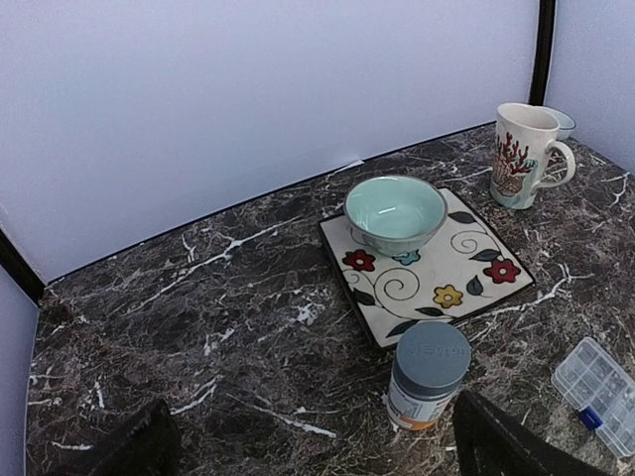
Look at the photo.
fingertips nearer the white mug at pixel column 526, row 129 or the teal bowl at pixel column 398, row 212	The teal bowl.
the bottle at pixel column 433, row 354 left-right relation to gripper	Right.
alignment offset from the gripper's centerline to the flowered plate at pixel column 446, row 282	Right 0.153 metres, down 0.105 metres.
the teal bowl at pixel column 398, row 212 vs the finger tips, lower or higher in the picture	Higher.
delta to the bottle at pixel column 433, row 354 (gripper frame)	Right 0.078 metres, down 0.065 metres, forward 0.094 metres.
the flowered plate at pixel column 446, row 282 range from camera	0.363 metres.
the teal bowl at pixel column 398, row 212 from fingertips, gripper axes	Right 0.107 metres, down 0.050 metres, forward 0.329 metres.
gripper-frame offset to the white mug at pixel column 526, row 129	Right 0.271 metres, up 0.070 metres, forward 0.321 metres.
